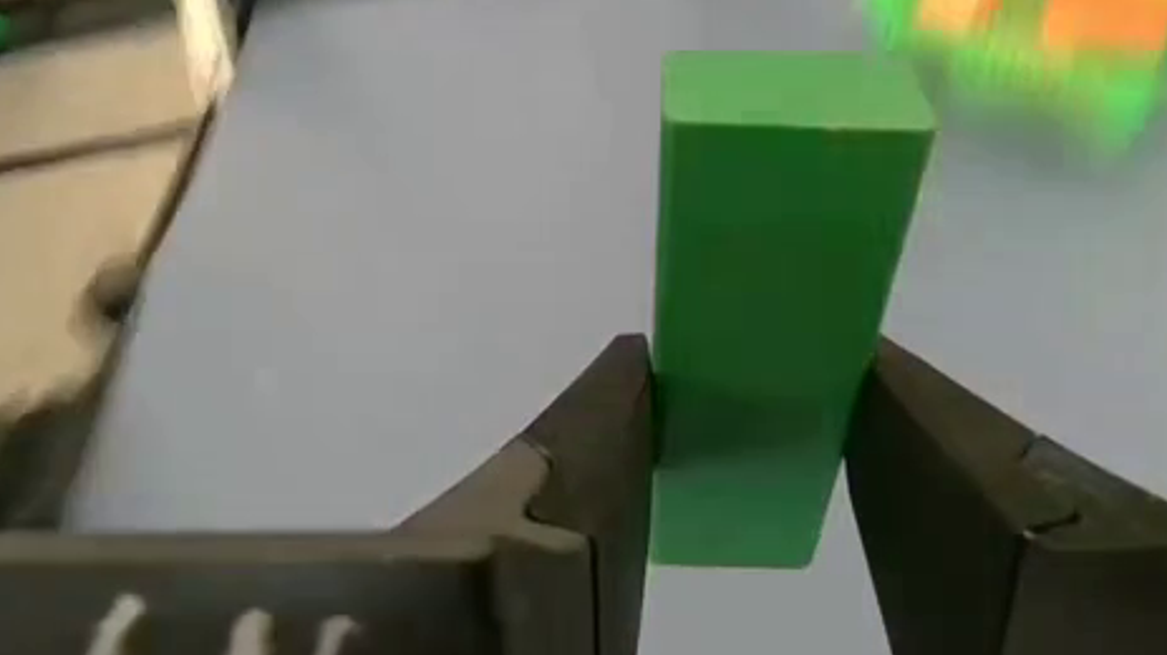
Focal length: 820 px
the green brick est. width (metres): 0.024
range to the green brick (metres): 0.080
